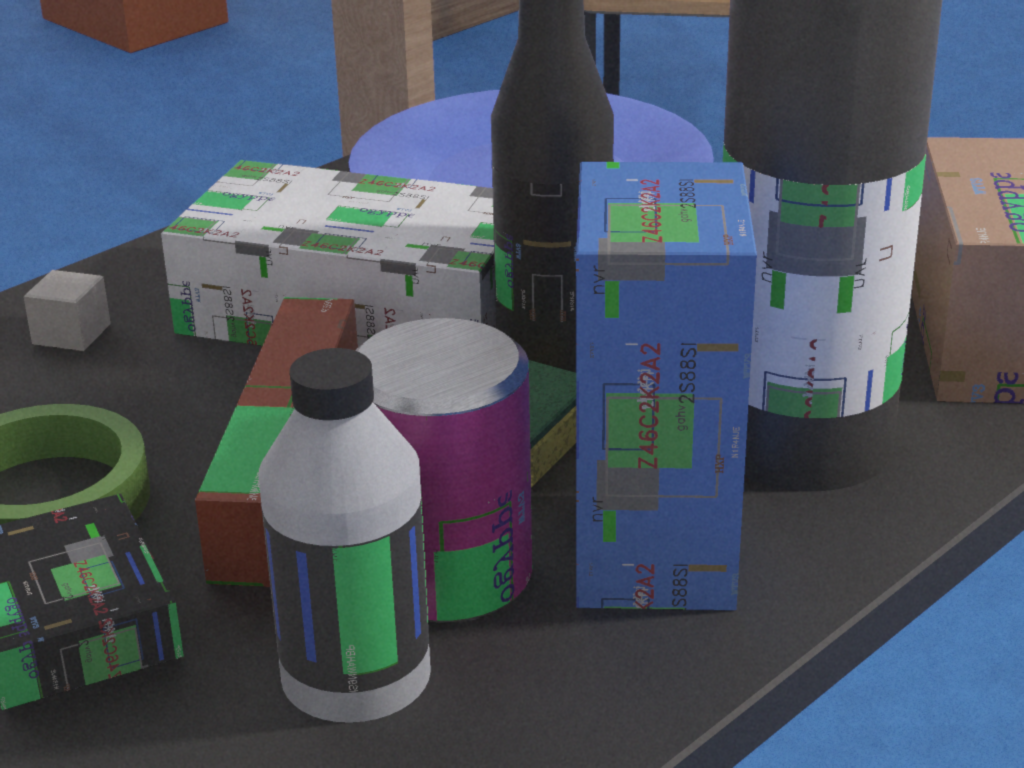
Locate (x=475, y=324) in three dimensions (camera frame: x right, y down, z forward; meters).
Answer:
(-0.015, -0.025, 0.733)

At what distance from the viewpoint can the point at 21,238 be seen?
9.524 feet

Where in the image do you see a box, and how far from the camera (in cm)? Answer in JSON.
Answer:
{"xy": [329, 250], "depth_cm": 90.5}

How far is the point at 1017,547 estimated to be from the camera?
211.5cm

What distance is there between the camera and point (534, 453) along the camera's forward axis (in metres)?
0.815

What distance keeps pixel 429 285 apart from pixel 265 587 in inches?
7.94

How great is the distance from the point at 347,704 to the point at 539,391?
217 millimetres

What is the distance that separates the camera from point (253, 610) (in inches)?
29.47

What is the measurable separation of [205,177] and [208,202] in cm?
219.2

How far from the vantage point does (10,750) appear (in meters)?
0.677

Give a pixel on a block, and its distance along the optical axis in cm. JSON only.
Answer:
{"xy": [67, 310], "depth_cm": 93.2}

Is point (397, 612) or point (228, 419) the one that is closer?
point (397, 612)

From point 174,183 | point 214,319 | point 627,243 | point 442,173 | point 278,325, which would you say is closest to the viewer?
point 627,243

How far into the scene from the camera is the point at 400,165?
112.3 cm

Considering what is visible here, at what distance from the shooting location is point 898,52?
2.341ft

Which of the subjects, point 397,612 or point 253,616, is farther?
point 253,616

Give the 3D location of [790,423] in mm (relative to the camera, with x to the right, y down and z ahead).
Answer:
(127, 18, 801)

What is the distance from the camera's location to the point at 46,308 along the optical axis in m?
0.935

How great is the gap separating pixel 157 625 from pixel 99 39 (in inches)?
125.85
